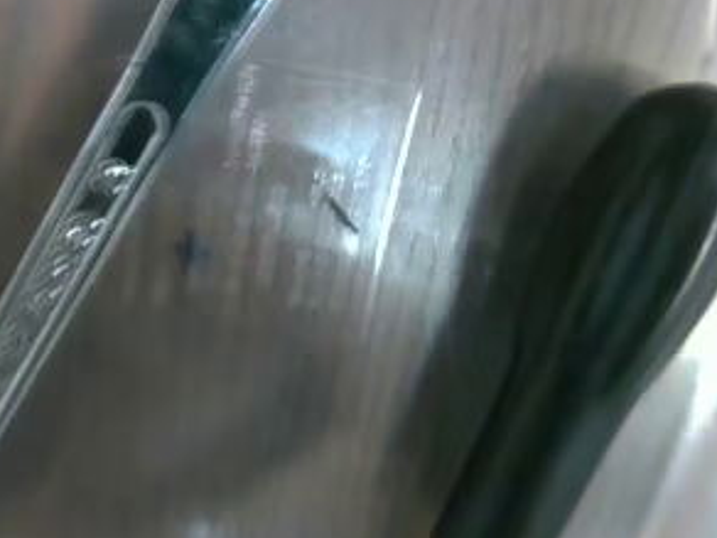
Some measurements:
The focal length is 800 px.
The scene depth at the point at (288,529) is 0.14 m.
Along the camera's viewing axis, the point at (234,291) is 0.13 m out.
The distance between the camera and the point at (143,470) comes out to 0.13 m.
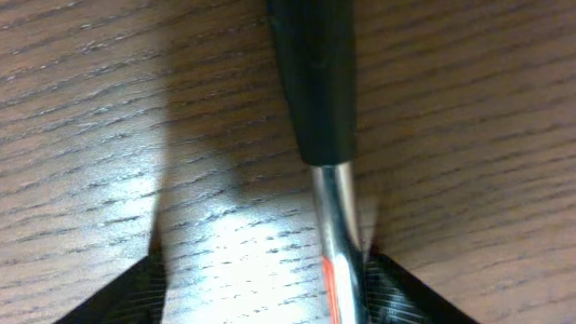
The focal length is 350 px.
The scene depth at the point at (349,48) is 0.07 m.
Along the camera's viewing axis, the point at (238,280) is 0.10 m out.
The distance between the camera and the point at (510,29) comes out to 0.07 m.
